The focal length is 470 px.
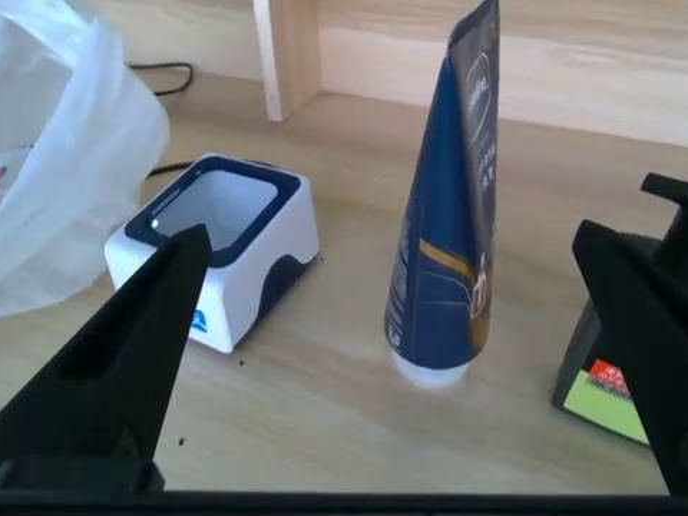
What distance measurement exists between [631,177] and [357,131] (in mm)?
290

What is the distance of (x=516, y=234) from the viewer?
37.8 cm

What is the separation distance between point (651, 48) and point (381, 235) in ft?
1.085

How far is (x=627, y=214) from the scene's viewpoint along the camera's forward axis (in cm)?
40.2

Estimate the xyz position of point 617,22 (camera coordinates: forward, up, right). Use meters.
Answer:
(0.441, 0.229, 0.265)

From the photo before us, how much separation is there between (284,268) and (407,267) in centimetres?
13.2

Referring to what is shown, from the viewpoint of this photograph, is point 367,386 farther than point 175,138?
No

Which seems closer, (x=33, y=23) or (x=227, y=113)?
(x=33, y=23)

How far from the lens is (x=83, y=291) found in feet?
1.132

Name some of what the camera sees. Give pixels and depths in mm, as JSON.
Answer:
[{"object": "green label", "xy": [607, 406], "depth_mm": 235}]

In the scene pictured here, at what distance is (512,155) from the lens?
483 millimetres

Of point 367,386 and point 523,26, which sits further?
point 523,26

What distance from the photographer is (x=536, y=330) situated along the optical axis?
11.66 inches

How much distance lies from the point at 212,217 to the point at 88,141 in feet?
0.345

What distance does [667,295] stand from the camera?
9.2 cm

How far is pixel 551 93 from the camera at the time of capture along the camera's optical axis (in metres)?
0.516

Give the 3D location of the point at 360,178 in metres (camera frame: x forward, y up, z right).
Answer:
(0.464, 0.079, 0.017)

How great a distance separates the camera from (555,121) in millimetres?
534
